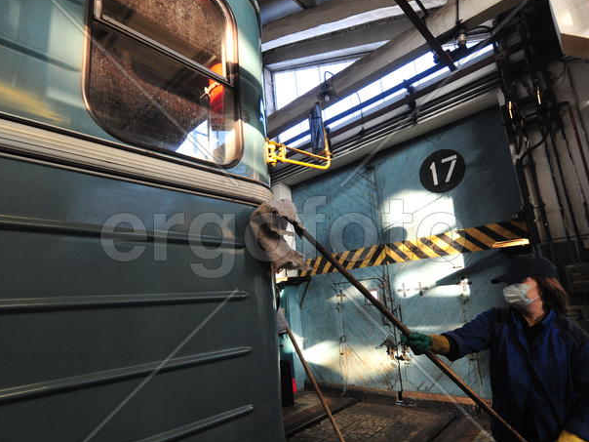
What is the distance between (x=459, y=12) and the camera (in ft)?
13.3

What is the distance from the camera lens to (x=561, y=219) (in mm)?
4267

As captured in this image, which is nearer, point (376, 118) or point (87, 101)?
point (87, 101)

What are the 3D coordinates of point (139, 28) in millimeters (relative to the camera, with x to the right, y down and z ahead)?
(-767, -947, 1678)

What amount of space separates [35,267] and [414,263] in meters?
5.54

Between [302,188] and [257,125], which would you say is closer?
[257,125]

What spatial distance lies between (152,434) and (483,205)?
17.5 feet

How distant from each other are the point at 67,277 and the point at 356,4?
5.49 m

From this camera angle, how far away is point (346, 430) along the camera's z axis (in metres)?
4.38

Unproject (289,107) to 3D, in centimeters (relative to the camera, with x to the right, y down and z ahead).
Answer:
(-10, -205, 618)

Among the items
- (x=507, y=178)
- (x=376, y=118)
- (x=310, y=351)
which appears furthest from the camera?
(x=310, y=351)

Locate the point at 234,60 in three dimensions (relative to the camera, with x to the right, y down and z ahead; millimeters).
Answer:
(-358, -945, 2015)

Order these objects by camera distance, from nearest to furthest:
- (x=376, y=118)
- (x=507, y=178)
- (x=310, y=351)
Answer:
1. (x=507, y=178)
2. (x=376, y=118)
3. (x=310, y=351)

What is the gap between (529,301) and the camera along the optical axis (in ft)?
6.31

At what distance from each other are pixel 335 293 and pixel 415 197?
98.4 inches

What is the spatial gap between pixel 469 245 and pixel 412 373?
230 cm

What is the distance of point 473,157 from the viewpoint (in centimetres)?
534

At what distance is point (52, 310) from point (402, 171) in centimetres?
588

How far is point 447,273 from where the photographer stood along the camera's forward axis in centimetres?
533

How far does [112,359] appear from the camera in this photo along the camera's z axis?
119 centimetres

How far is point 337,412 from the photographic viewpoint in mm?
5132

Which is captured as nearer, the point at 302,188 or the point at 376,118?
the point at 376,118

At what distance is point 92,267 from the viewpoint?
3.99 feet
